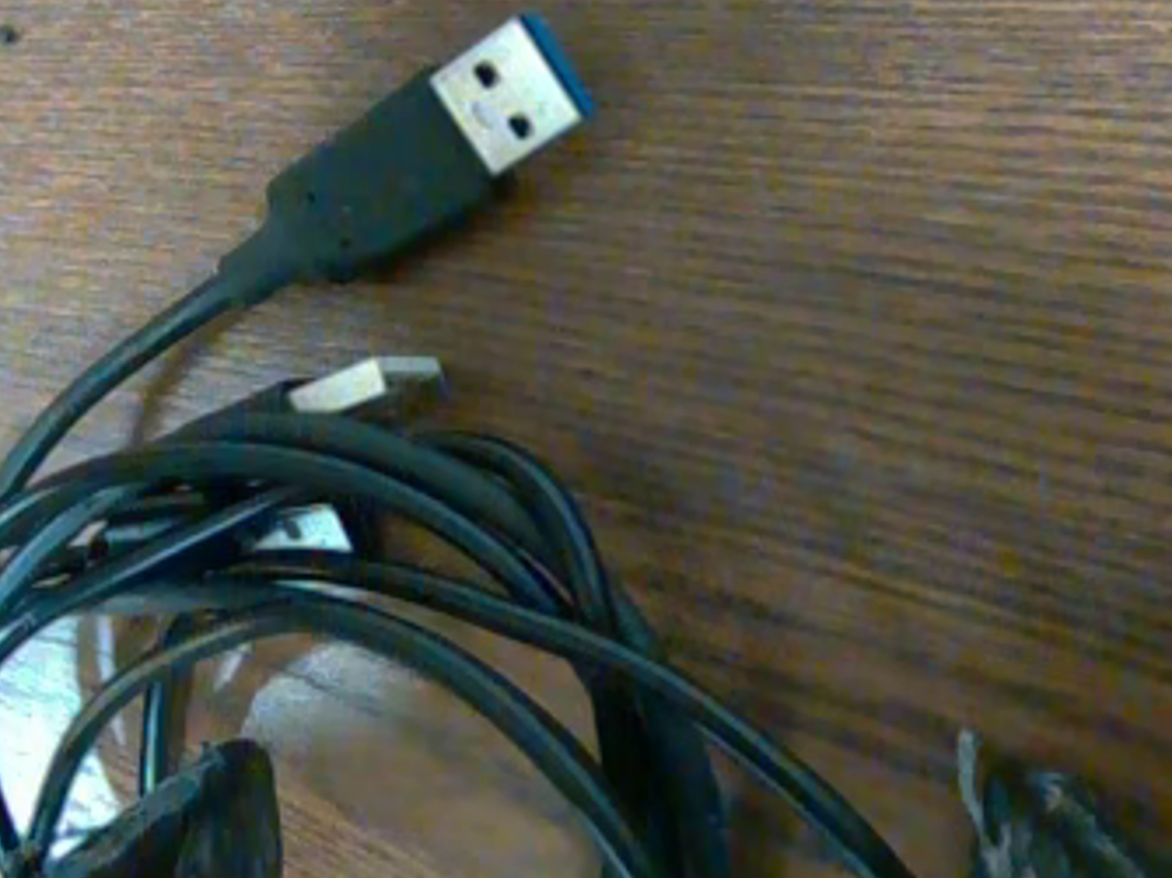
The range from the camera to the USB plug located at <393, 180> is 0.123 metres.
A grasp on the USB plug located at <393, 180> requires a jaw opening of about 0.015 metres.
